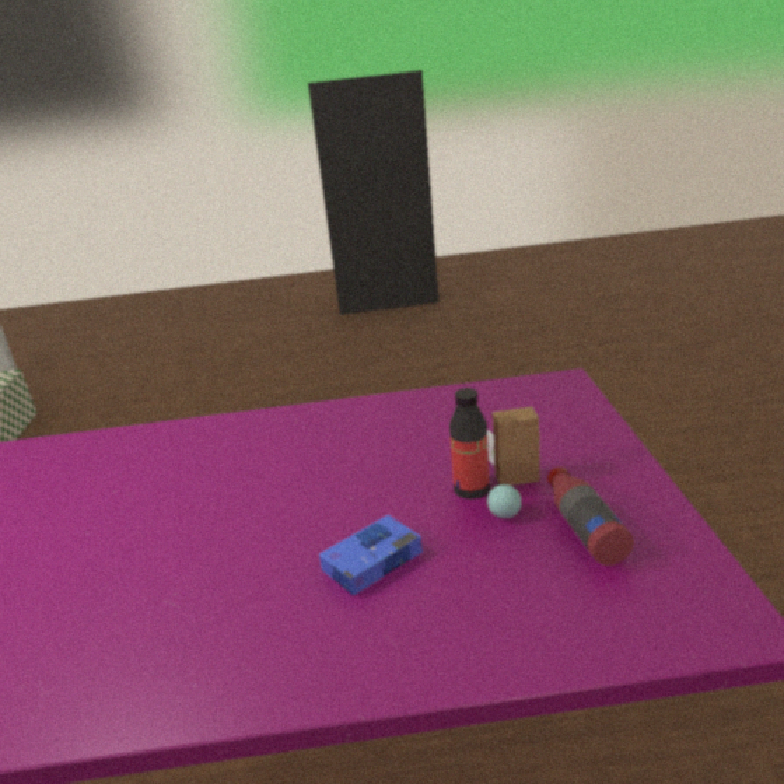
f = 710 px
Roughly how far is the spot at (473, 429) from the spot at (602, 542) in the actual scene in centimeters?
Around 21 cm
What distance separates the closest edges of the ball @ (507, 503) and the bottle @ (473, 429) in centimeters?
Around 3 cm
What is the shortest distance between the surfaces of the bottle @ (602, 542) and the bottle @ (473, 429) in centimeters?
Around 8 cm
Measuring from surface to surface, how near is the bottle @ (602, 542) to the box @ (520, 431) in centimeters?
Around 3 cm
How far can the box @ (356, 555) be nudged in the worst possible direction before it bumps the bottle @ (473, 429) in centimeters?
Around 11 cm
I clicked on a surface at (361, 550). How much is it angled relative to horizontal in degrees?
Around 0°
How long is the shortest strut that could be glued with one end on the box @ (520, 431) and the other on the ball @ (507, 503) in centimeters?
Around 4 cm
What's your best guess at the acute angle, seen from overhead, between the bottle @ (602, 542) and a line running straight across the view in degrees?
Around 78°
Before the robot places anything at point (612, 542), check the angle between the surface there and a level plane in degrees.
Around 90°
